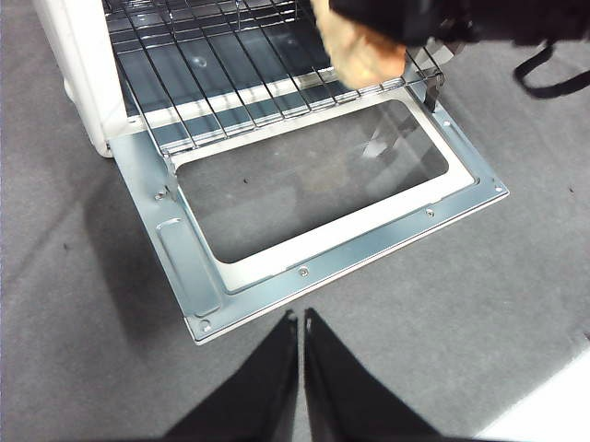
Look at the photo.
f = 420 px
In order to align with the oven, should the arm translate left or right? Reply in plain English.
To grasp the oven, the jaws have to slide left.
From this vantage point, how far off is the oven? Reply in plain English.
In camera coordinates, the oven has a depth of 370 millimeters.
